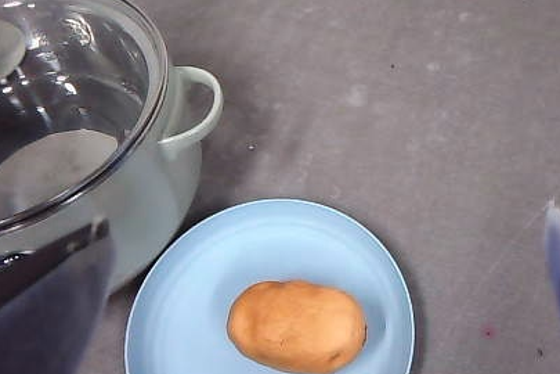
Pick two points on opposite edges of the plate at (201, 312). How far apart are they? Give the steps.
True span ≈ 20.1 cm
Edge pixels: (127, 324), (414, 324)
Span in pixels = 414 - 127 = 287 px
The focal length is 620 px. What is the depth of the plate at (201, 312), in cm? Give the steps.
Depth = focal length · true span / span in pixels = 620 · 20.1 / 287 = 43.4 cm
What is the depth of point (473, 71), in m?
0.617
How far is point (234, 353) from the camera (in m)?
0.443
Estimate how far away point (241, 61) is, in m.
0.632
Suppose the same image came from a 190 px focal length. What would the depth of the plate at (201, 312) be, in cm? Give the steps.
Depth = focal length · true span / span in pixels = 190 · 20.1 / 287 = 13.3 cm
